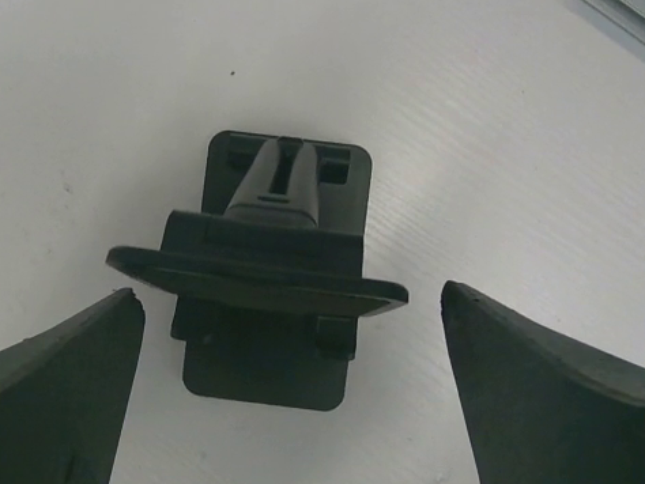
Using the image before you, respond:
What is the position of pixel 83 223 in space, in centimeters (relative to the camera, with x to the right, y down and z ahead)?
(-10.6, -0.8, 23.0)

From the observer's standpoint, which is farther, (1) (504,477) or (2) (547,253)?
(2) (547,253)

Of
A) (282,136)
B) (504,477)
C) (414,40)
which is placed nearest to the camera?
(504,477)

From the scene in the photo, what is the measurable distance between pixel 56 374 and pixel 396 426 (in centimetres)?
17.4

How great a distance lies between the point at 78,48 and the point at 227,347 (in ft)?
0.486

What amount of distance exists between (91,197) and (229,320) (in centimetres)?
8.2

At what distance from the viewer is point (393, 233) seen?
23.5 cm

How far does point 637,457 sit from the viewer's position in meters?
0.067

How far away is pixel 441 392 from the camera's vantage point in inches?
9.36

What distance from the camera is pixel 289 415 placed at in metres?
0.235

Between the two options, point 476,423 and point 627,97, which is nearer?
point 476,423

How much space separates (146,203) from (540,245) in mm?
175

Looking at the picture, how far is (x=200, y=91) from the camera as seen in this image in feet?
0.758

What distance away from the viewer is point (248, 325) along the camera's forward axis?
0.227 metres

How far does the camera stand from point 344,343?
21.8 centimetres

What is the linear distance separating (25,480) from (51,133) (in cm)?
18.4

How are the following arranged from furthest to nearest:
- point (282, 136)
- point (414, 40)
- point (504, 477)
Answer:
1. point (414, 40)
2. point (282, 136)
3. point (504, 477)

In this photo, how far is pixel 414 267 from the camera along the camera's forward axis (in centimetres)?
23.6

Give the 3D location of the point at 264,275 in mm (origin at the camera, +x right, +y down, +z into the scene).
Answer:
(-13, 7, 118)

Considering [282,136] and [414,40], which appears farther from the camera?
[414,40]

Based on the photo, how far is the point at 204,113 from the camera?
0.231m

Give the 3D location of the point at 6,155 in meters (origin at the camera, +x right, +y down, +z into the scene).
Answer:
(-0.141, -0.039, 0.228)
